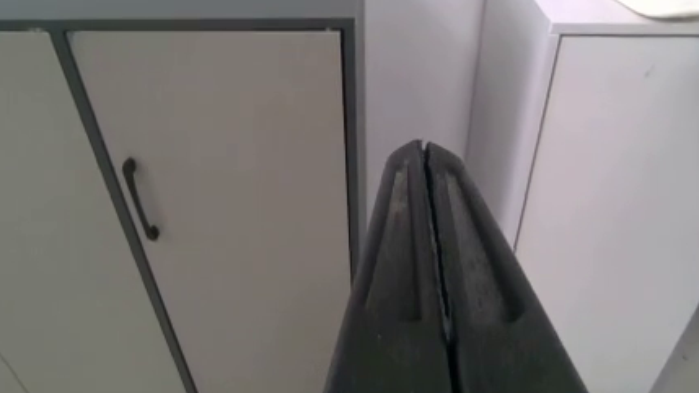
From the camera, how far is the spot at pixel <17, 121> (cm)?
approx. 53.9 centimeters
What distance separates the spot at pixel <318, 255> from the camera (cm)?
approx. 63.0 centimeters
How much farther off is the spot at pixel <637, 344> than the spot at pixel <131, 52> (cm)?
approx. 23.3 centimeters
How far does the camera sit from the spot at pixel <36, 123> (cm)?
approx. 53.8 centimeters
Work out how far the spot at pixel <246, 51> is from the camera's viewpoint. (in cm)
approx. 47.6 centimeters
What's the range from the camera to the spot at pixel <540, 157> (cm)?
approx. 53.1 centimeters
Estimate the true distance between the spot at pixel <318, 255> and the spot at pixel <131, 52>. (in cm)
approx. 28.6 centimeters
